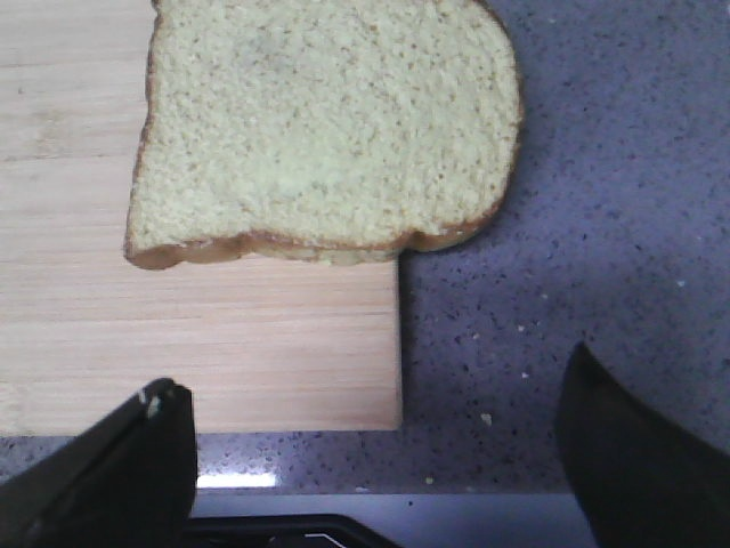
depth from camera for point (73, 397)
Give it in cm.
Around 20.6 centimetres.
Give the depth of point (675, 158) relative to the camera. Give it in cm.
The depth is 22.8 centimetres.
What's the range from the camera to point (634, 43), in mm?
243 millimetres, roughly.
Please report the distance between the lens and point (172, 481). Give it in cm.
The camera is 10.6 centimetres from point (172, 481).
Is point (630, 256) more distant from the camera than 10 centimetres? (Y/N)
Y
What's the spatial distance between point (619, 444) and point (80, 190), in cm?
That's roughly 21.6 centimetres.
